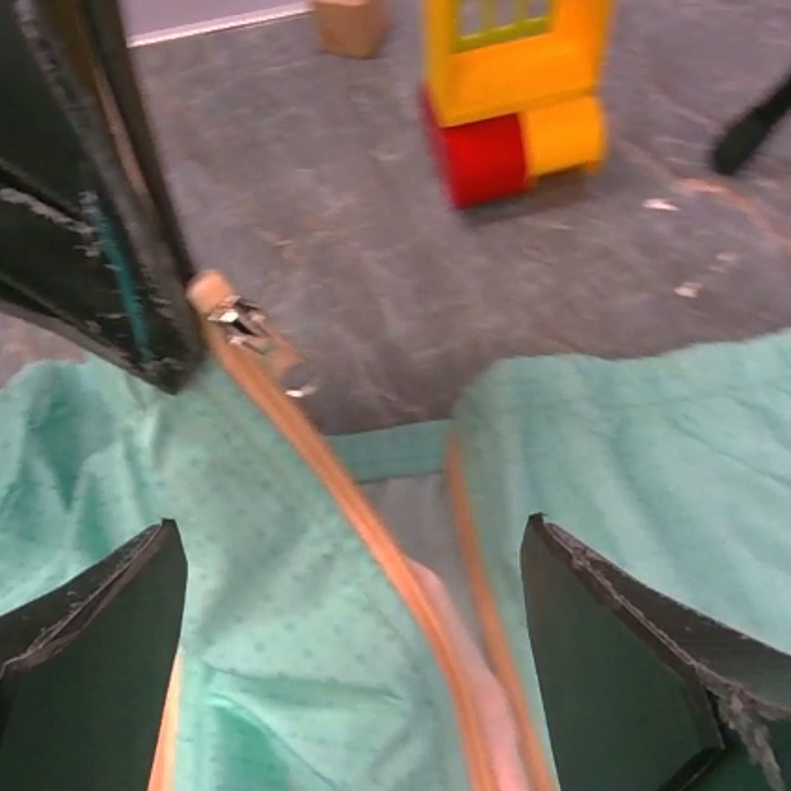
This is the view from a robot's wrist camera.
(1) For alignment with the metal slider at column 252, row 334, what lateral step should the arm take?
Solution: 2 cm left or so.
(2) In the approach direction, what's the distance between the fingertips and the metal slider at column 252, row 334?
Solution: The metal slider at column 252, row 334 is 4 cm ahead.
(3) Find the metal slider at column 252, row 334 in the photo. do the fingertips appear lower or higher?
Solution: In the photo, the fingertips appear lower than the metal slider at column 252, row 334.
